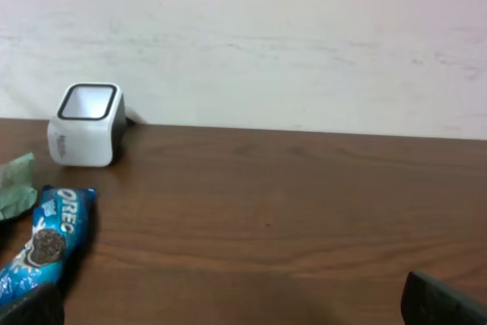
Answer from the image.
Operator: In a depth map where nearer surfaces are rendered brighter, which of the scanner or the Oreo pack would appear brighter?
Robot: The Oreo pack.
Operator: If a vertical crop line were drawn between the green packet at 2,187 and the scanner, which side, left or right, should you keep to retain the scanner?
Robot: Right.
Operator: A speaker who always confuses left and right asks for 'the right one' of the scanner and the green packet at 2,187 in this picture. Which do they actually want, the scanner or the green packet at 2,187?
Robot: The green packet.
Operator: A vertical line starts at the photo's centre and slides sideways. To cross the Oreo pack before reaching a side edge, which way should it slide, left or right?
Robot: Left.
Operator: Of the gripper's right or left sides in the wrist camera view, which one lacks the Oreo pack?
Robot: Right.
